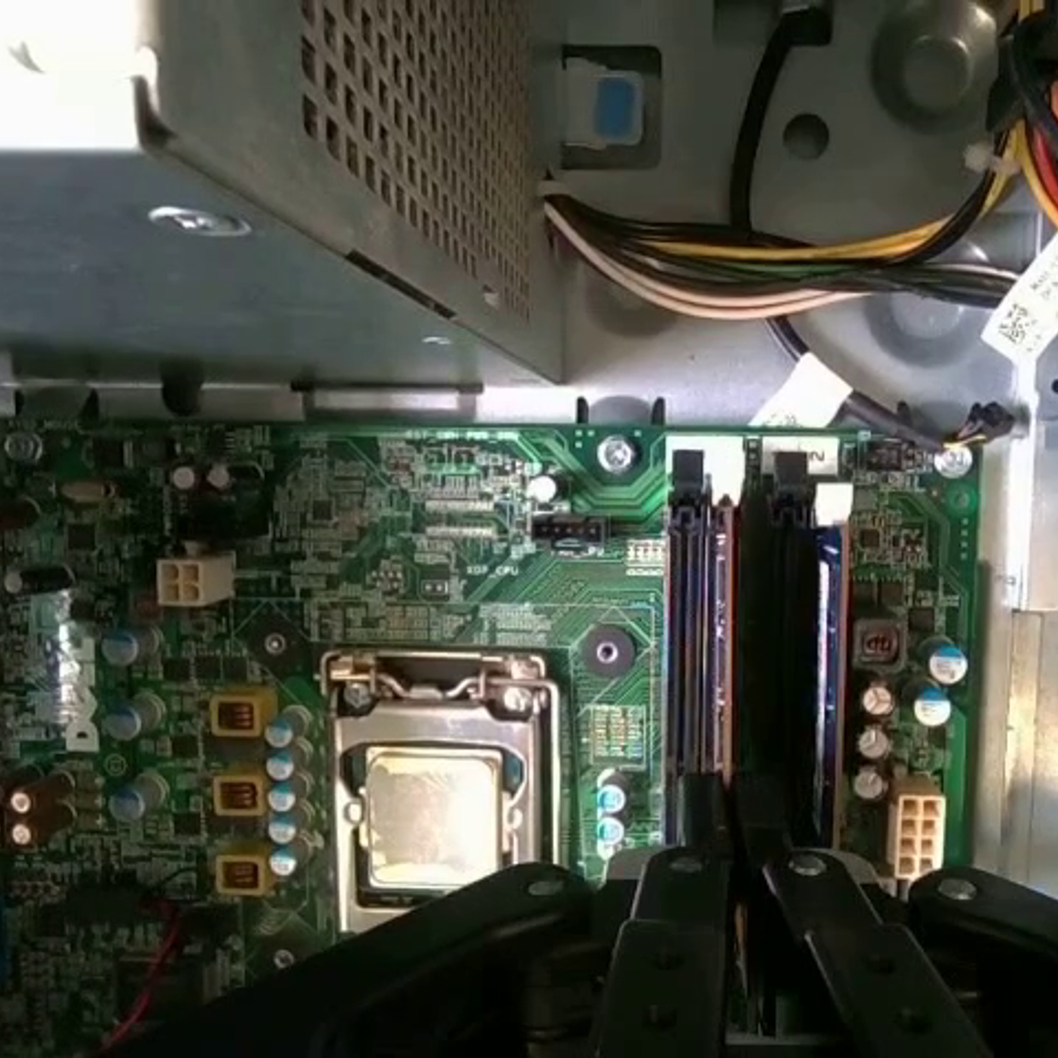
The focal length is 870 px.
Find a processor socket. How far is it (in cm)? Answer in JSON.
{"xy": [439, 805], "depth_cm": 19.2}
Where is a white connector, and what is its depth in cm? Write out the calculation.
Location: (915, 818)
Edge pixels: (887, 828), (944, 828)
Size in pixels = 944 - 887 = 57 px
True size ≈ 1.2 cm
Distance = focal length * true size / size in pixels = 870 * 1.2 / 57 = 18.3 cm
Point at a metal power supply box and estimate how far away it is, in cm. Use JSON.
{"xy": [283, 177], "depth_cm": 6.0}
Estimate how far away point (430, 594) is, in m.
0.192
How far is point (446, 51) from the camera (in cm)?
10.2
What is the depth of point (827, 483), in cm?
16.9
